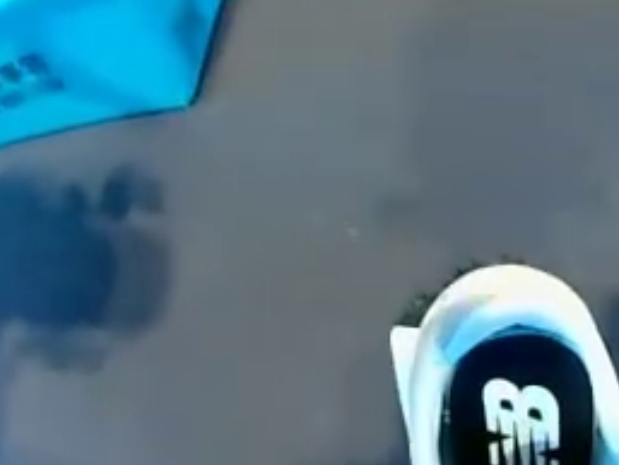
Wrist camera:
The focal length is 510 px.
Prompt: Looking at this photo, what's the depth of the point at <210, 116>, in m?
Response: That's 0.333 m.

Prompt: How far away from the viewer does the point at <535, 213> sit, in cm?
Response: Estimated at 26.9 cm.

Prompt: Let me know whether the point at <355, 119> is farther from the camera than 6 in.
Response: Yes.

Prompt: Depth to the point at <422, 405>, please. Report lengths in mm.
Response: Estimated at 175 mm.

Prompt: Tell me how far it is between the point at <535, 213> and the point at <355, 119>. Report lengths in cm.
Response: They're about 12.4 cm apart.

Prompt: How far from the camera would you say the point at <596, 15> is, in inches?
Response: About 12.0 in.

